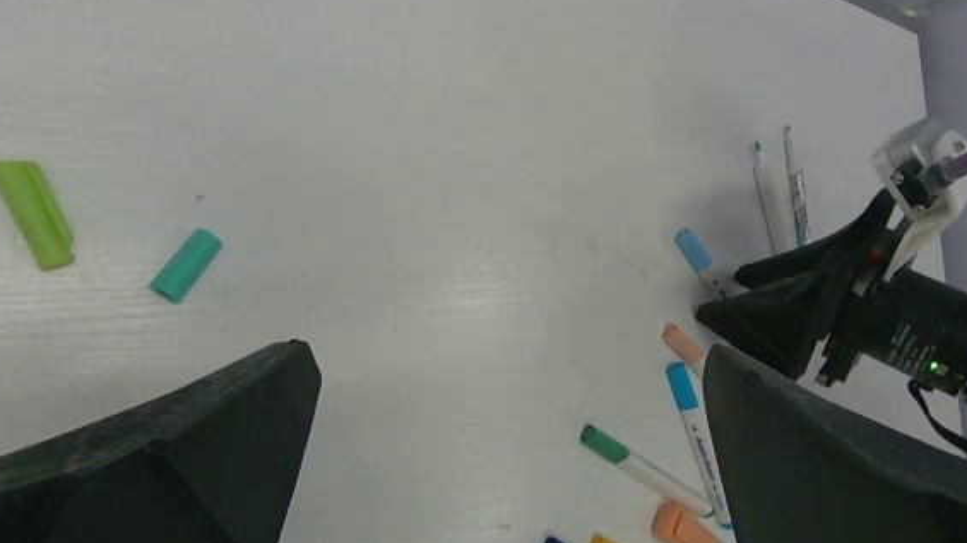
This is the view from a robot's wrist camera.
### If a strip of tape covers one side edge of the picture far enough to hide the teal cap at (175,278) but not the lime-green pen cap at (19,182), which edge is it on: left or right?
right

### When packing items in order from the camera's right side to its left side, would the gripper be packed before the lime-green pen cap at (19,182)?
yes

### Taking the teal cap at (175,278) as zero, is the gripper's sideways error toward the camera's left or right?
right

